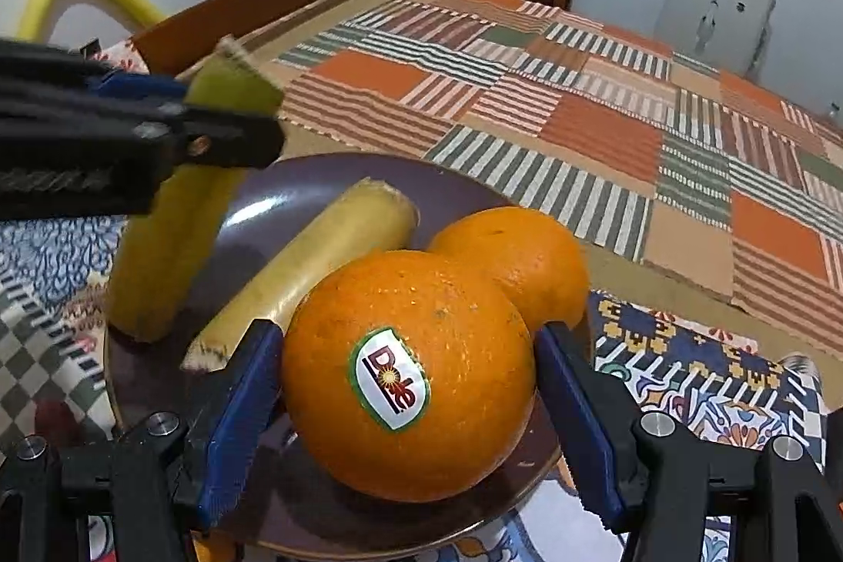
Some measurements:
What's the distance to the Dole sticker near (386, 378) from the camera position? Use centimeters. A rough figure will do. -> 9cm from the camera.
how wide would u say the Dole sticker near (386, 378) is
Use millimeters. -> Best guess: 20mm.
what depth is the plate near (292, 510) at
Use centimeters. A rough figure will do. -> It's roughly 12cm from the lens.
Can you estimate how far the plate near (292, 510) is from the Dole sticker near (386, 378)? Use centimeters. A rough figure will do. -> I get 7cm.
